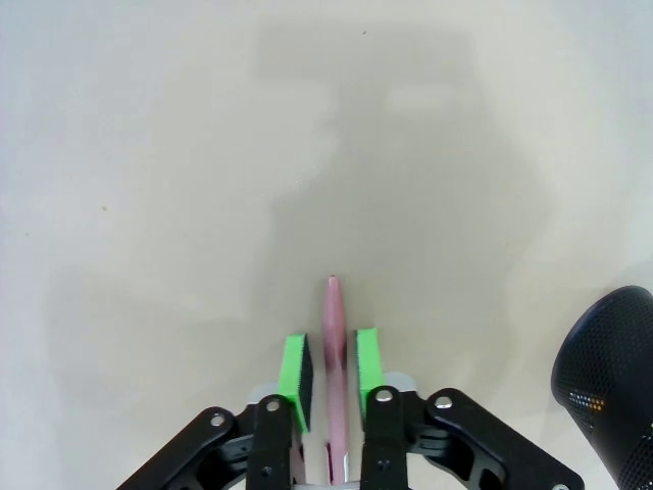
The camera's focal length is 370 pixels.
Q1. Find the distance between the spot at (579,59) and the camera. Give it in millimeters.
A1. 116 mm

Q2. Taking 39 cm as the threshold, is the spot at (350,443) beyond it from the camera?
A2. No

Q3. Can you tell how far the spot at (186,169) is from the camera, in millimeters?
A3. 135 mm

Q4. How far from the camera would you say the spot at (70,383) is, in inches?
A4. 6.9 in

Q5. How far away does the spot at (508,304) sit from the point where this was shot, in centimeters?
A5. 15.3 cm

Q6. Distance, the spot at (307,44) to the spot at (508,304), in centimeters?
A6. 13.7 cm

